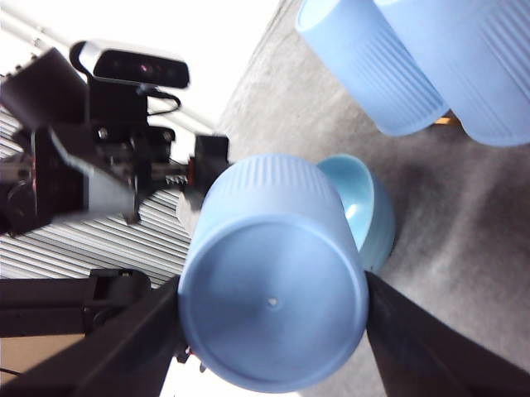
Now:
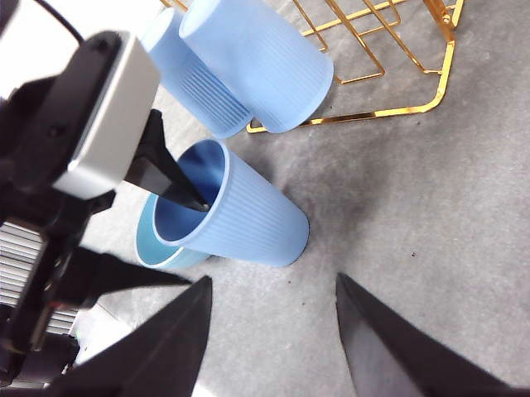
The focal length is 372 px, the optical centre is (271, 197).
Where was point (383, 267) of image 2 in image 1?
out of view
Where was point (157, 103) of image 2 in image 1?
[299, 66]
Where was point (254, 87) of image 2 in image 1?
[481, 81]
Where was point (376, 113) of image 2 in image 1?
out of view
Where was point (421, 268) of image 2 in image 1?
out of view
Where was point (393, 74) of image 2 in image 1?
out of view
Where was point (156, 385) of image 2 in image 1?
on the gripper
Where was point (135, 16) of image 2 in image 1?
out of view
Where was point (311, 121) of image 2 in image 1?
out of view
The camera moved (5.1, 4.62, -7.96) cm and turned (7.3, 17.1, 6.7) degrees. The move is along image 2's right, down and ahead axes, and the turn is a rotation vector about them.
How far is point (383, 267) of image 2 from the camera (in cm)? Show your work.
Match in image 1: out of view, so can't triangulate
Depth by eye ≈ 26.0 cm
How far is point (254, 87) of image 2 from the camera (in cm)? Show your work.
Match in image 1: (481, 81)
Lens distortion: small
Without the rotation = (481, 81) rotated by (-7.3, -17.1, -6.7) degrees = (339, 126)
Parallax in x = 339 − 254 = 85 px
Pixels from centre = 339 − 271 = 68 px
Depth = (focal length × move right − pixels from centre × move ahead) / parallax = (372 × 5.1 − 68 × (-7.96)) / 85 = (1897.2 − (-541.28)) / 85 = 2438.48 / 85 = 28.7 cm
